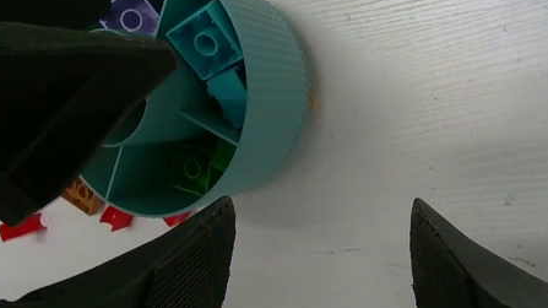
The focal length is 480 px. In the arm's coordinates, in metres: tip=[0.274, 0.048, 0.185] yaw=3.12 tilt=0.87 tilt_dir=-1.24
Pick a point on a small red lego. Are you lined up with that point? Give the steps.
Small red lego: pixel (113, 221)
Going straight down, the gripper lands at: (435, 160)
Offset right in the image: about -0.267 m
Offset up in the image: about -0.062 m
Image right, in the arm's axes = (cos(yaw), sin(yaw)) = (cos(3.12), sin(3.12)) = (-1.000, 0.022)
Image up, in the arm's axes = (-sin(yaw), cos(yaw)) = (-0.022, -1.000)
Move = offset right * image right + offset up * image up = -0.267 * (-1.000, 0.022) + (-0.062) * (-0.022, -1.000) = (0.268, 0.056) m
Goal = tip + move = (0.274, 0.048) + (0.268, 0.056) = (0.542, 0.104) m
Distance to move = sqrt(0.268^2 + 0.056^2) = 0.274 m
Lined up (within 0.02 m)? 0.274 >= 0.02, so no
